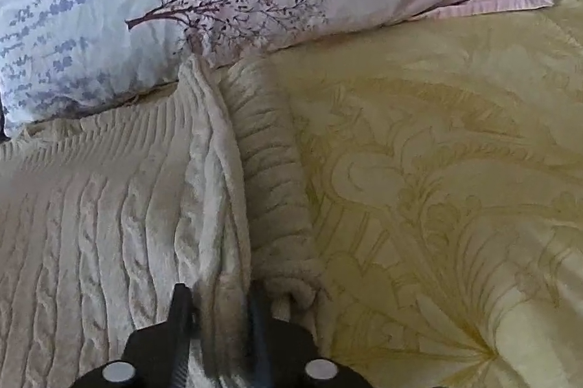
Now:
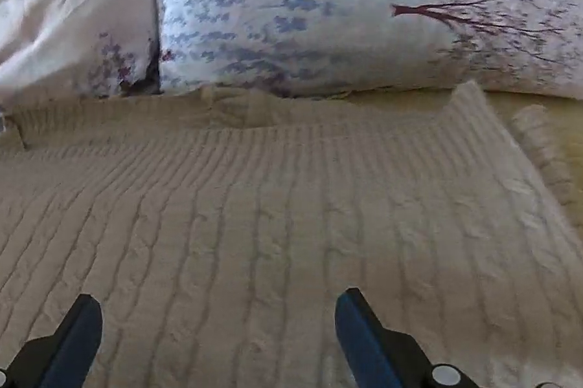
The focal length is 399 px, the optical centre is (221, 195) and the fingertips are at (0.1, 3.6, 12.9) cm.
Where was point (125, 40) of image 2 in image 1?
out of view
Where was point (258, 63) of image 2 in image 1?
[54, 99]
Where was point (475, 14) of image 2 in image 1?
[195, 0]
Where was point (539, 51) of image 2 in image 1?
[271, 5]
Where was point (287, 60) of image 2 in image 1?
[70, 90]
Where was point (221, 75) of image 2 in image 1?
[34, 115]
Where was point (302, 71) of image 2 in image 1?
[84, 95]
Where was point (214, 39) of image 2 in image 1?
[21, 91]
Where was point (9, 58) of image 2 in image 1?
out of view
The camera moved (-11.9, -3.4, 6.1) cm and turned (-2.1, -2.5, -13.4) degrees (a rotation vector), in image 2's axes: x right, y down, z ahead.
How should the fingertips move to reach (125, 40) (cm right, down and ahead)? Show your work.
Same point in image 1: out of view, so can't triangulate
Depth ≈ 26.6 cm
Right of the camera ≈ -6.9 cm
Down from the camera ≈ -11.2 cm
From the fingertips = (right, down, depth) - fingertips = (-6.9, -11.2, 26.6) - (0.1, 3.6, 12.9) = (-7.0, -14.8, 13.7) cm
Between the fingers? no
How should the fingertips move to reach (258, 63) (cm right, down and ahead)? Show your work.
Same point in image 1: (54, 99)
Lens distortion: too large to triangulate
Depth ≈ 22.7 cm
Right of the camera ≈ 2.2 cm
Down from the camera ≈ -7.8 cm
From the fingertips = (right, down, depth) - fingertips = (2.2, -7.8, 22.7) - (0.1, 3.6, 12.9) = (2.1, -11.4, 9.8) cm
Between the fingers? no
